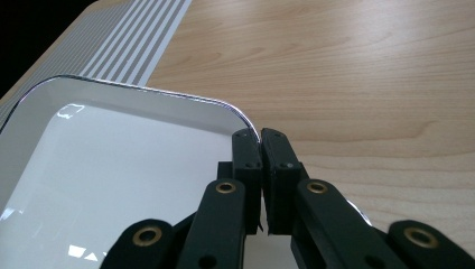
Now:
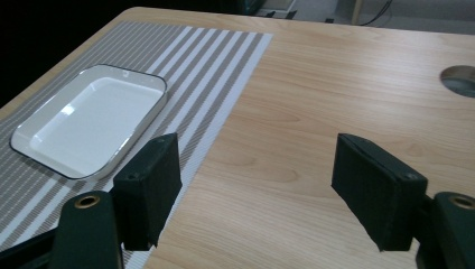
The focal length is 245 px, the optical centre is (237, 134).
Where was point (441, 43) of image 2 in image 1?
out of view
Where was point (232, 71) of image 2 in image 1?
[172, 13]
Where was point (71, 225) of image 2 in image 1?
on the gripper
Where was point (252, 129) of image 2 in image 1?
[188, 41]
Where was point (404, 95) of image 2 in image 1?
out of view
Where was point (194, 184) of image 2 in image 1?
[148, 85]
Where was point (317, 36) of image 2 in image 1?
out of view
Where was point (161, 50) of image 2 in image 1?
[118, 21]
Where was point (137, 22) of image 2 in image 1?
[97, 11]
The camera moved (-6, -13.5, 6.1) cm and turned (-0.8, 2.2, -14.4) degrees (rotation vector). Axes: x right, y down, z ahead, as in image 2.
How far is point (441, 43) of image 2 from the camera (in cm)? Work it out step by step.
Match in image 1: out of view, so can't triangulate
Depth ≈ 29.0 cm
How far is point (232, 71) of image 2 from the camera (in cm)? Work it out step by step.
Match in image 1: (172, 13)
Lens distortion: small
Without the rotation = (172, 13) rotated by (0.8, -2.2, 14.4) degrees = (195, -6)
Disparity in y = -6 − 71 = -77 px
Pixels from centre = -6 − 134 = -140 px
Depth = (focal length × move down − pixels from centre × move ahead) ÷ disparity = (245 × (-13.5) − (-140) × 6.1) ÷ (-77) = (-3307.5 − (-854)) ÷ (-77) = -2453.5 ÷ (-77) = 31.9 cm
